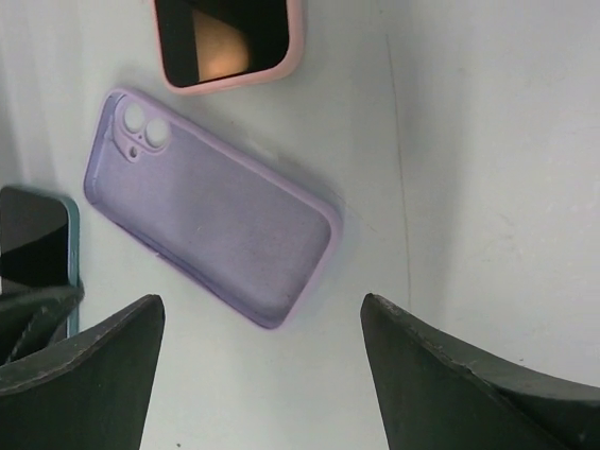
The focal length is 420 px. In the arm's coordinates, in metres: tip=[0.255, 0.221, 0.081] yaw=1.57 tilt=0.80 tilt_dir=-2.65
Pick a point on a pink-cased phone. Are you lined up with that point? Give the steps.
Pink-cased phone: at (289, 63)
Where the gripper would land if lowered vertically: (320, 268)
Error right in the picture: about -0.011 m
Error up in the picture: about 0.093 m
Picture right, in the arm's axes = (cos(yaw), sin(yaw)) = (cos(1.57), sin(1.57)) = (0.001, 1.000)
Picture up, in the arm's axes = (-sin(yaw), cos(yaw)) = (-1.000, 0.001)
Move = error right * picture right + error up * picture up = -0.011 * (0.001, 1.000) + 0.093 * (-1.000, 0.001) = (-0.093, -0.011) m
Target = tip + move = (0.255, 0.221) + (-0.093, -0.011) = (0.162, 0.210) m
Distance to move = sqrt((-0.093)^2 + (-0.011)^2) = 0.094 m
Lined up (within 0.02 m)? 0.094 >= 0.02, so no
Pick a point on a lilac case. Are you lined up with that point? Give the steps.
Lilac case: at (240, 228)
Where the gripper would land if lowered vertically: (320, 268)
Error right in the picture: about -0.044 m
Error up in the picture: about 0.017 m
Picture right, in the arm's axes = (cos(yaw), sin(yaw)) = (cos(1.57), sin(1.57)) = (0.001, 1.000)
Picture up, in the arm's axes = (-sin(yaw), cos(yaw)) = (-1.000, 0.001)
Move = error right * picture right + error up * picture up = -0.044 * (0.001, 1.000) + 0.017 * (-1.000, 0.001) = (-0.017, -0.044) m
Target = tip + move = (0.255, 0.221) + (-0.017, -0.044) = (0.238, 0.177) m
Distance to move = sqrt((-0.017)^2 + (-0.044)^2) = 0.047 m
Lined up (within 0.02 m)? 0.047 >= 0.02, so no
